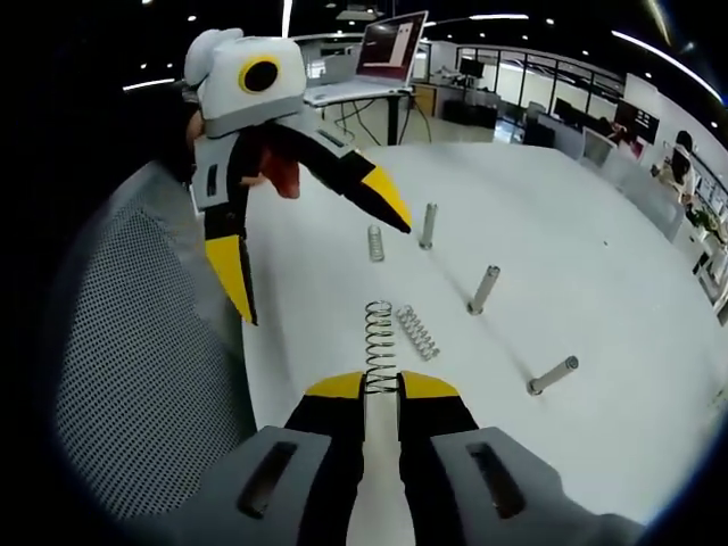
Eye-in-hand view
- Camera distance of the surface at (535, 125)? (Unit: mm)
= 2961
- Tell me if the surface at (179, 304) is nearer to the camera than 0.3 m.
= yes
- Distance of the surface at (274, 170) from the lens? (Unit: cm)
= 17.2
